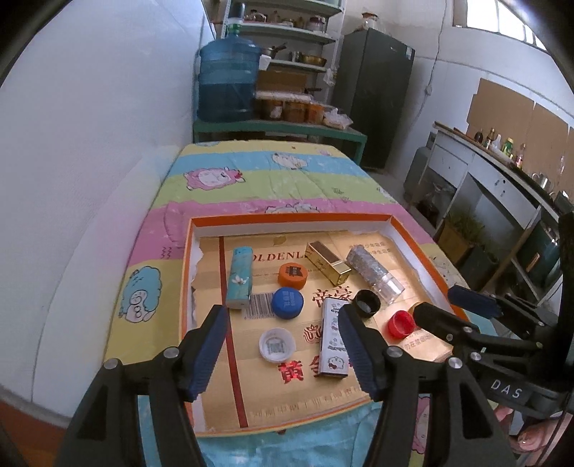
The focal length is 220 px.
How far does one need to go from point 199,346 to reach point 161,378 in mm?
24

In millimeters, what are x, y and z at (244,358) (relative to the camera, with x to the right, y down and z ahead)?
(-33, 91, 169)

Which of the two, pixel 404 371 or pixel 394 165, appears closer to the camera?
pixel 404 371

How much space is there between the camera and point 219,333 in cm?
10.2

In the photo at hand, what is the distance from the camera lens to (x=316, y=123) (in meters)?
0.930

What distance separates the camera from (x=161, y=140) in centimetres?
37.3

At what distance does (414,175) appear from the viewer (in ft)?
4.949

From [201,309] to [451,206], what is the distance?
1.447m

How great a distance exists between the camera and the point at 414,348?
19.0 centimetres

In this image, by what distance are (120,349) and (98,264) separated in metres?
0.089

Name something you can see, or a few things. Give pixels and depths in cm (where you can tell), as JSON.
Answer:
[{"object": "orange-rimmed cardboard tray", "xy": [423, 252]}, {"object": "round blue plastic cap", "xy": [287, 304], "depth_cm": 19.8}, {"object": "white printed carton", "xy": [334, 341], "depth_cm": 17.8}]

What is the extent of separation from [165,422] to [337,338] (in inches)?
6.45

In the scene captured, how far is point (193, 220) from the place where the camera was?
250 mm

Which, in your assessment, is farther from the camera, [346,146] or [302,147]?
[346,146]

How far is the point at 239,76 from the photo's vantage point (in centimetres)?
68.6

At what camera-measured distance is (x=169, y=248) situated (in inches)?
9.92

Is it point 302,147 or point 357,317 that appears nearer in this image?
point 357,317

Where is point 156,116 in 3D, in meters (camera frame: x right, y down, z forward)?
(-0.249, -0.262, 0.317)
